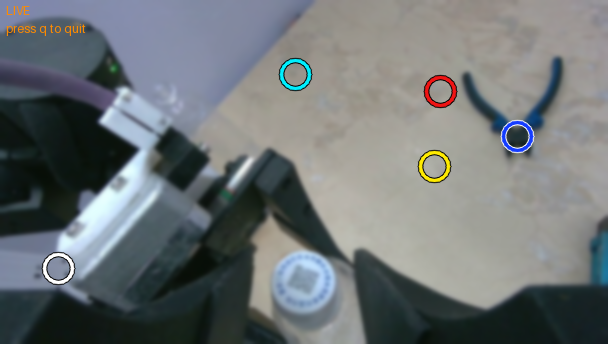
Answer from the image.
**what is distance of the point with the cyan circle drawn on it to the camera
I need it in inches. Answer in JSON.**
{"result_in": 25.6}

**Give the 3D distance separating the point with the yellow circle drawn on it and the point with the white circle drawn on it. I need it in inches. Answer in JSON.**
{"result_in": 19.9}

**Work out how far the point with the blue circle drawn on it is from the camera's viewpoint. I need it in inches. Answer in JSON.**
{"result_in": 15.7}

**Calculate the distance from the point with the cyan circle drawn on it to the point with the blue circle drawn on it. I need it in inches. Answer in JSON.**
{"result_in": 16.1}

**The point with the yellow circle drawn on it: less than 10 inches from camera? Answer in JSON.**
{"result": false}

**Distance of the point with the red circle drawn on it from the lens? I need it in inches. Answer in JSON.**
{"result_in": 19.4}

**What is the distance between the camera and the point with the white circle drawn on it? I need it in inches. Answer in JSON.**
{"result_in": 15.7}

